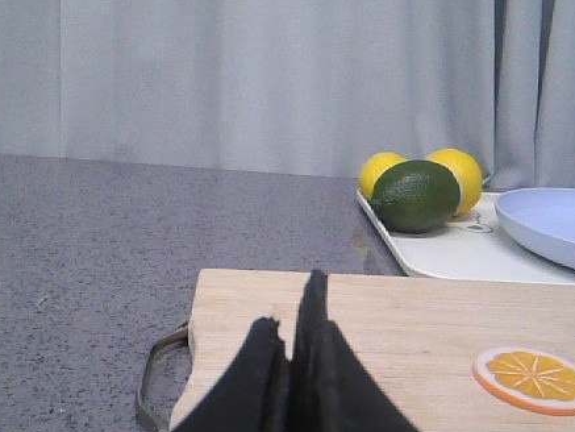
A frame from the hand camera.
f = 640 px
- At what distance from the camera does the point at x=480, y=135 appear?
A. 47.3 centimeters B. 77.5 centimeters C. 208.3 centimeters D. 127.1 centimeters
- B. 77.5 centimeters
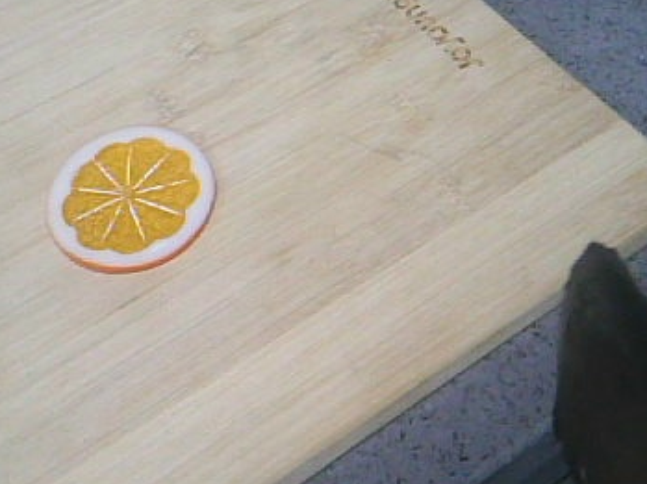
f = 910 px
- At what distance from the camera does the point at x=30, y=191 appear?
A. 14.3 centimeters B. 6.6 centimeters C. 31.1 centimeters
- C. 31.1 centimeters
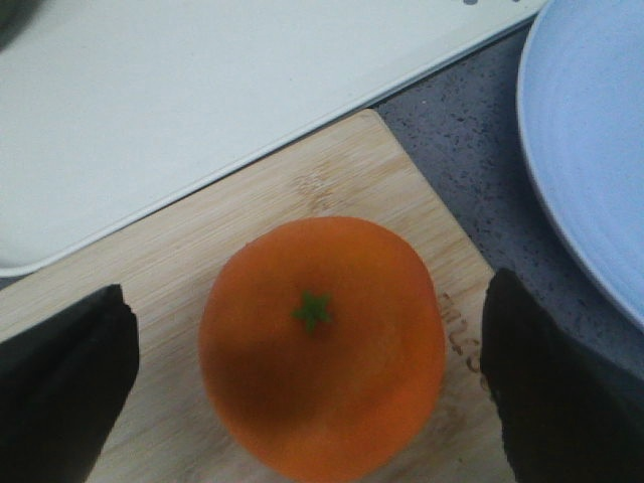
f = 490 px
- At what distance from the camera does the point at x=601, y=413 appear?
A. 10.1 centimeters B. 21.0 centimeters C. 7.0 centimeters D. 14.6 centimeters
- C. 7.0 centimeters
